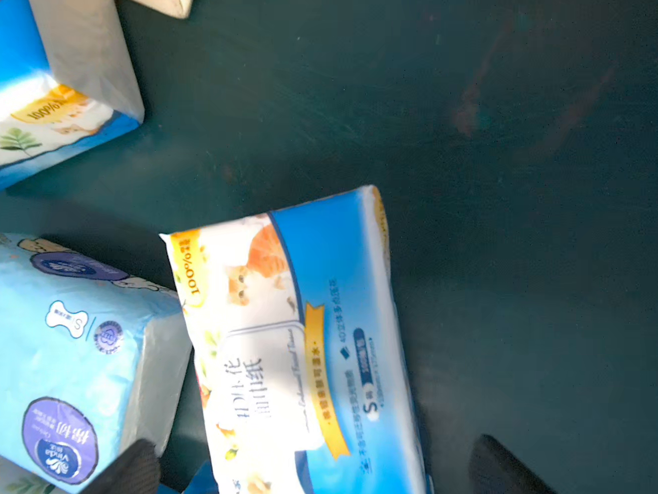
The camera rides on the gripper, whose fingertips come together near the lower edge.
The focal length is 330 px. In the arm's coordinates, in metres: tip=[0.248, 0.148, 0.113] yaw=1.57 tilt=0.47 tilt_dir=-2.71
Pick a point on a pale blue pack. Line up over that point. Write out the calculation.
Pale blue pack: pixel (54, 342)
Going straight down, the gripper lands at: (325, 412)
Error right in the picture ~ -0.137 m
Error up in the picture ~ 0.015 m
Picture right, in the arm's axes = (cos(yaw), sin(yaw)) = (cos(1.57), sin(1.57)) = (0.001, 1.000)
Picture up, in the arm's axes = (-sin(yaw), cos(yaw)) = (-1.000, 0.001)
Move = error right * picture right + error up * picture up = -0.137 * (0.001, 1.000) + 0.015 * (-1.000, 0.001) = (-0.015, -0.137) m
New position = tip + move = (0.248, 0.148) + (-0.015, -0.137) = (0.233, 0.011) m
Length of the move = sqrt((-0.015)**2 + (-0.137)**2) = 0.138 m
Lined up to begin with (within 0.02 m)? 0.138 >= 0.02, so no
